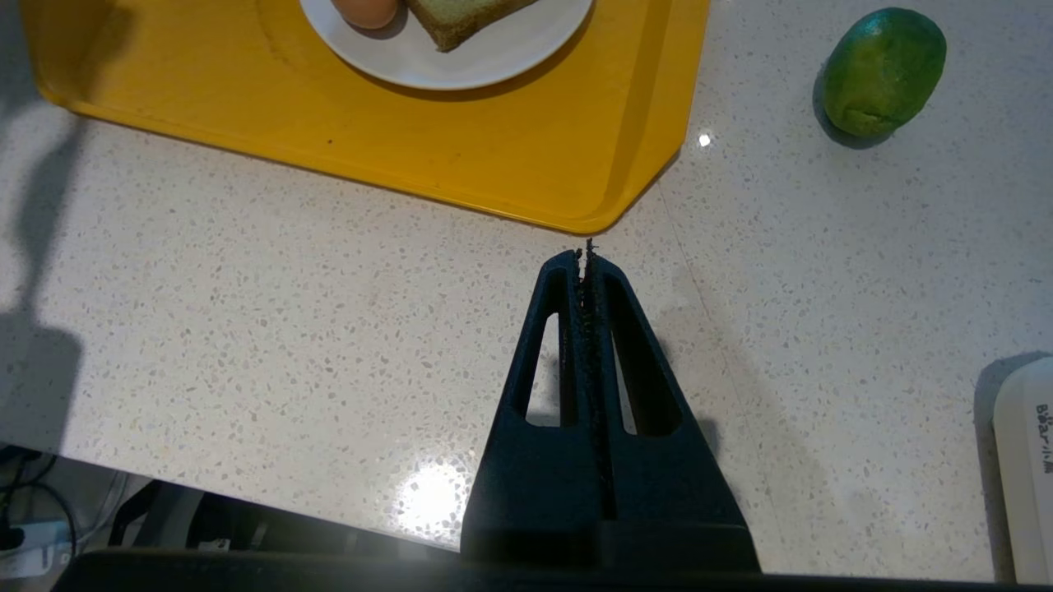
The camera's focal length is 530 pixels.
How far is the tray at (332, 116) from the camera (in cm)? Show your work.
Actual span ~ 35.7 cm
Edge pixels: (95, 116), (688, 116)
Span in the image = 688 - 95 = 593 px
Depth = focal length * actual span / span in the image = 530 * 35.7 / 593 = 31.9 cm
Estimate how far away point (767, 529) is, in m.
0.288
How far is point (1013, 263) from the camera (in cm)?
33.1
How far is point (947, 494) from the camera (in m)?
0.295
